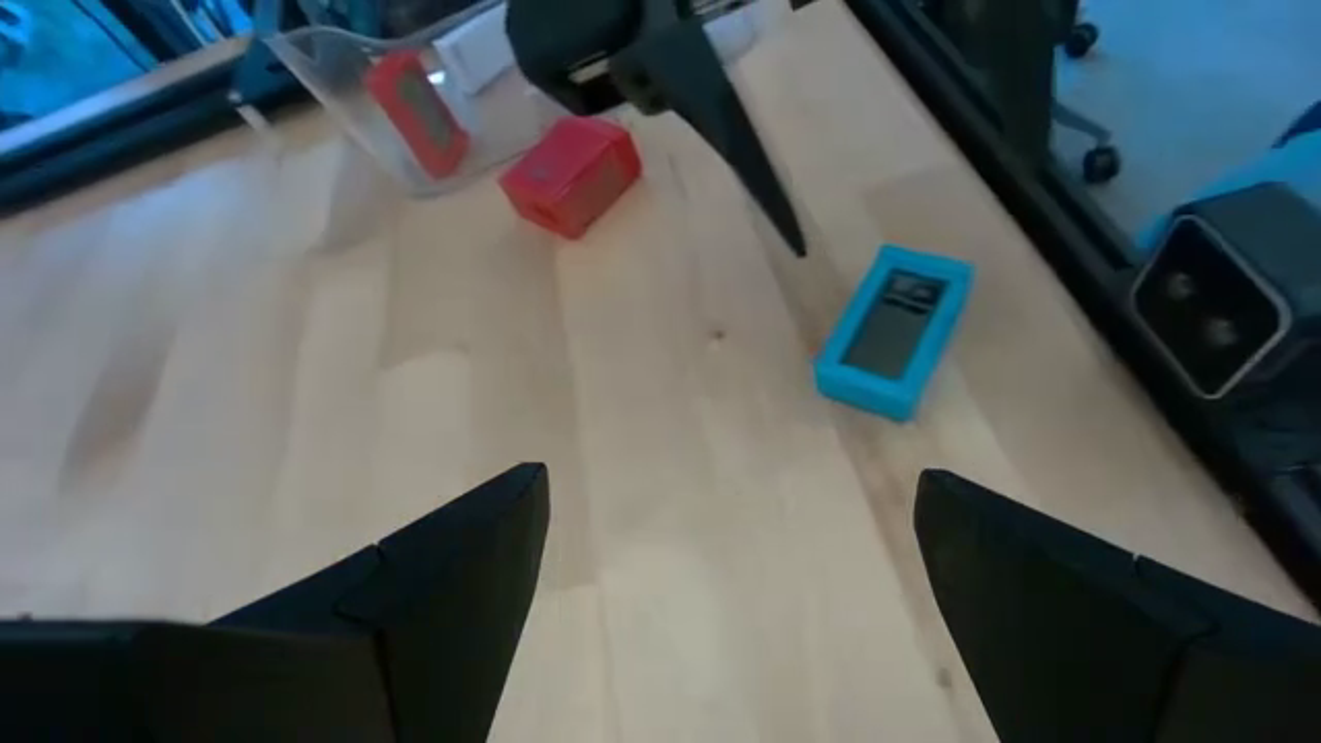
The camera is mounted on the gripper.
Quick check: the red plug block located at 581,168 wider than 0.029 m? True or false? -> True.
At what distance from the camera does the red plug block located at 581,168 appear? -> 0.318 m.
